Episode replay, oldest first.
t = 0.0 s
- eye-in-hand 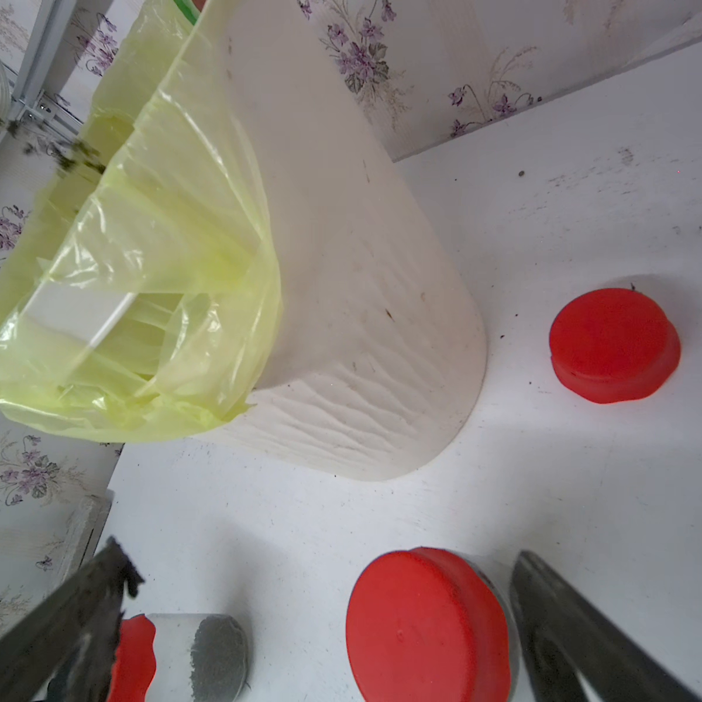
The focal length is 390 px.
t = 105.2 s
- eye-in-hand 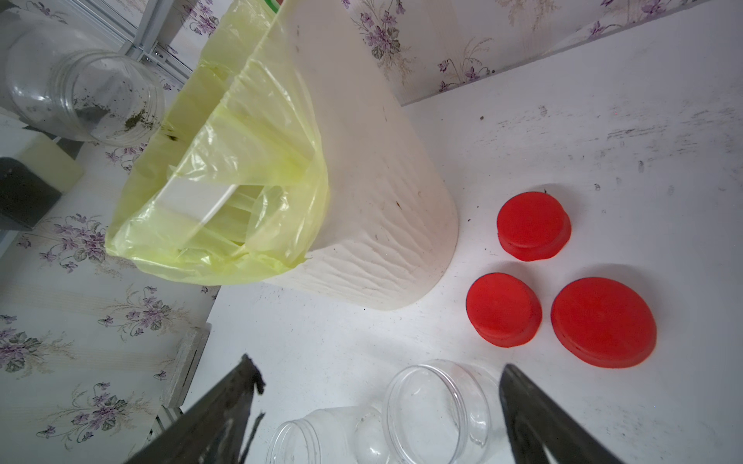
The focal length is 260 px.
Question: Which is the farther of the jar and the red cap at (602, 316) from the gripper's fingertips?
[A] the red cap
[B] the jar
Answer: [A]

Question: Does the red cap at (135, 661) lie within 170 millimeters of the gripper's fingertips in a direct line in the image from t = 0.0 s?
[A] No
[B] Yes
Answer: [A]

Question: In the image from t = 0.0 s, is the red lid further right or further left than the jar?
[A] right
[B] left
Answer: [A]

